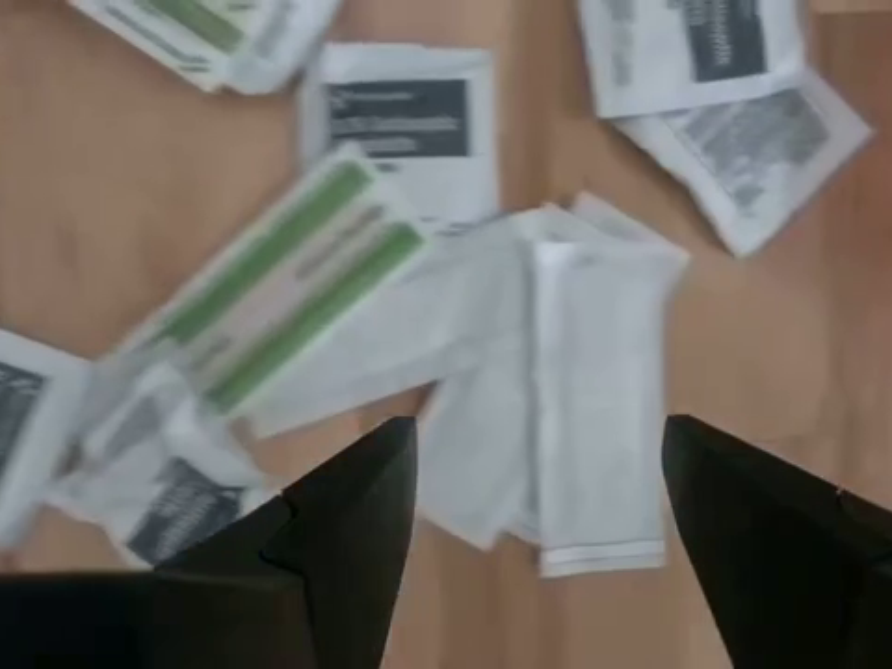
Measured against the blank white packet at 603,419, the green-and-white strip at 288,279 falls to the left in the image.
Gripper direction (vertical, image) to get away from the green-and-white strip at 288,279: down.
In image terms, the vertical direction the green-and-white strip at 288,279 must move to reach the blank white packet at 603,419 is down.
